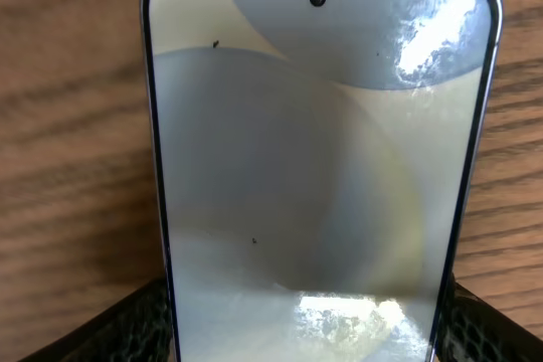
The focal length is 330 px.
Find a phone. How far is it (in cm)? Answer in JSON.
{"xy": [317, 95], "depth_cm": 7.0}
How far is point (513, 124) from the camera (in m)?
0.09
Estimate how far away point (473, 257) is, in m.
0.10
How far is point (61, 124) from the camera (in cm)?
8.3
